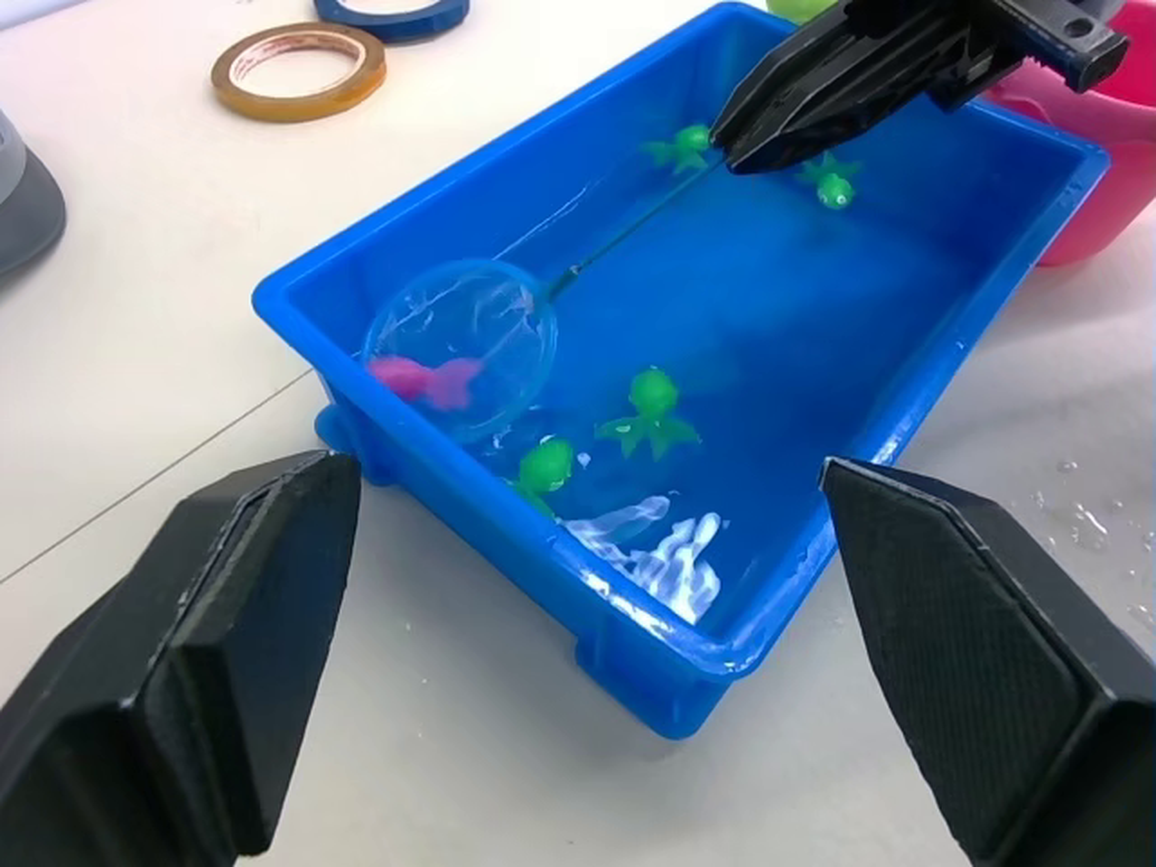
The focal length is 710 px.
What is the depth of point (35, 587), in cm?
25.5
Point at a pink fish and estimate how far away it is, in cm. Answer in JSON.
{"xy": [410, 380], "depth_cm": 25.5}
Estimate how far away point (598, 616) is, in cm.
18.6
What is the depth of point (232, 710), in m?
0.059
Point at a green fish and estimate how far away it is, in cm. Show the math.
Pixel: (652, 389)
Endpoints: (603, 438), (676, 404)
Apparent span = sqrt((676 - 603)^2 + (438 - 404)^2) = 81 px
Physical span ≈ 3.1 cm
Distance from the camera = focal length * physical span / apparent span = 710 * 3.1 / 81 = 27.2 cm
